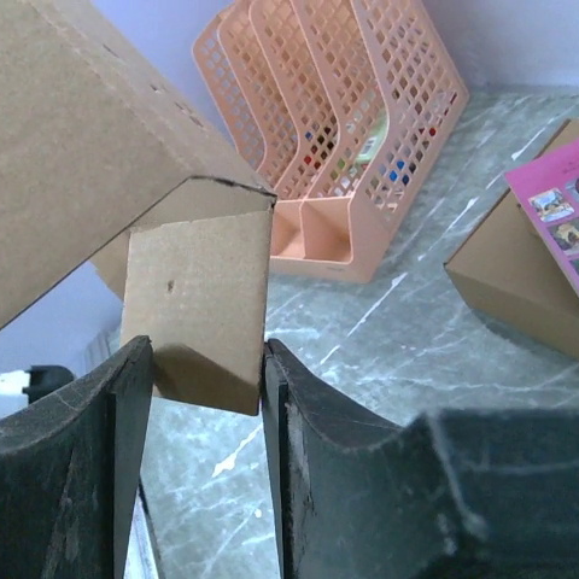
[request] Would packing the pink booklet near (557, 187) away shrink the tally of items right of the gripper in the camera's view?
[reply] yes
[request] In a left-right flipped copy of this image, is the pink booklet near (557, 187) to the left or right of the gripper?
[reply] left
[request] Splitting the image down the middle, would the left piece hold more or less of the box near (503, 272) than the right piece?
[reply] less
